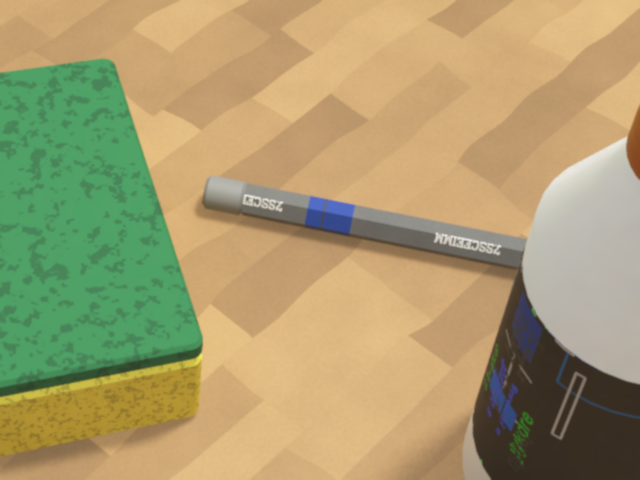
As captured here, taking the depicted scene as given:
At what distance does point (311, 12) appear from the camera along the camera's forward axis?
0.480m

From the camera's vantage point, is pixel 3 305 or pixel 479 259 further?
pixel 479 259

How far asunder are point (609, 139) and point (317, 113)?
91 millimetres

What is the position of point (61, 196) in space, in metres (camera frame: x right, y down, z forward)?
(-0.066, -0.011, 0.376)

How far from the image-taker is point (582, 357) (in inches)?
11.88

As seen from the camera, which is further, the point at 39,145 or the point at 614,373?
the point at 39,145

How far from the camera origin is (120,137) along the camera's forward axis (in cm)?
39.1

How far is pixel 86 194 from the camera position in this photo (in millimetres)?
377

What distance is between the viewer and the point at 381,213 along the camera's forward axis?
0.414 m

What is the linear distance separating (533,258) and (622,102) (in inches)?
6.87

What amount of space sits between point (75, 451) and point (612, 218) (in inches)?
5.98

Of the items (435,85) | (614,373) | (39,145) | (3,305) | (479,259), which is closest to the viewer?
(614,373)

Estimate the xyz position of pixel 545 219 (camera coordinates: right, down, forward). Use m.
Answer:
(0.047, -0.004, 0.305)

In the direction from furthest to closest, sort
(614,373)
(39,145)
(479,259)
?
(479,259) → (39,145) → (614,373)

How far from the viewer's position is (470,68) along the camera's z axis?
0.470 metres

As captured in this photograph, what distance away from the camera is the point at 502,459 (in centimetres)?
34.5

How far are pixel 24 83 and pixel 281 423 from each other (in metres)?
0.117

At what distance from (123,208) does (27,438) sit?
0.207 ft

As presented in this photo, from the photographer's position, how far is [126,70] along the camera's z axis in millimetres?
454

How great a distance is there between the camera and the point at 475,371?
393 millimetres

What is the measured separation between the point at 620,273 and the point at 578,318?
0.014 meters

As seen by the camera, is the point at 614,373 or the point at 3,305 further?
the point at 3,305

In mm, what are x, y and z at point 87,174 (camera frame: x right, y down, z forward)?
(-61, -17, 382)
